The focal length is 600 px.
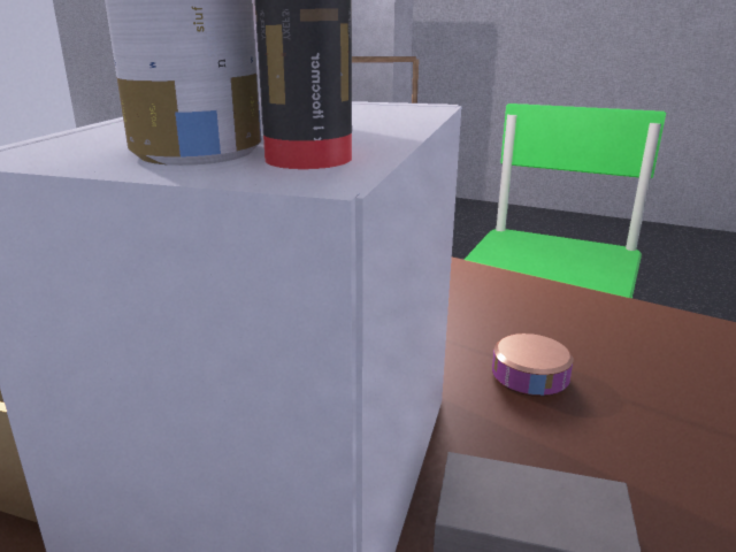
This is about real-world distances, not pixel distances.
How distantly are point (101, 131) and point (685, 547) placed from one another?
54.5 cm

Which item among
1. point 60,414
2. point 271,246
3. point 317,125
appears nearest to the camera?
point 271,246

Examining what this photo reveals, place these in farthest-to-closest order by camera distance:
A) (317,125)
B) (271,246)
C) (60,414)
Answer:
(60,414), (317,125), (271,246)

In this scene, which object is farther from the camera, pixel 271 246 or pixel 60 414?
pixel 60 414

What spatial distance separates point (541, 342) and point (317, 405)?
0.45 meters

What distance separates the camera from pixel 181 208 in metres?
0.29

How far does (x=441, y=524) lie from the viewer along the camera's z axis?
45.4cm

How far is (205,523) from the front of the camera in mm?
373

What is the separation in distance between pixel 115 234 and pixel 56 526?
25.5cm

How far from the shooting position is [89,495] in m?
0.40

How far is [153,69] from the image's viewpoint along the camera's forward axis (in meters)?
0.30

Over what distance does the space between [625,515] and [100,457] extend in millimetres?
384

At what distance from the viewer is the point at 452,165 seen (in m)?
0.52

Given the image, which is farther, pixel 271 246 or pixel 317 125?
pixel 317 125

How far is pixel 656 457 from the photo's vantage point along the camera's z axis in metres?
0.58

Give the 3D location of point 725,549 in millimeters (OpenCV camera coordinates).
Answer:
(276, 211, 479)

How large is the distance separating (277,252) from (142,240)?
0.08 meters

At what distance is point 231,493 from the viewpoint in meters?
0.35

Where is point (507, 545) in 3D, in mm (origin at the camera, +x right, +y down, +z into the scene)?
(102, 198, 446)

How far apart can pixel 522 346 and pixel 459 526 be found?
28.2cm

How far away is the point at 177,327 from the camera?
0.32m

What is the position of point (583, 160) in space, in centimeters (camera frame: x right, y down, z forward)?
(61.8, -33.2, 175.6)
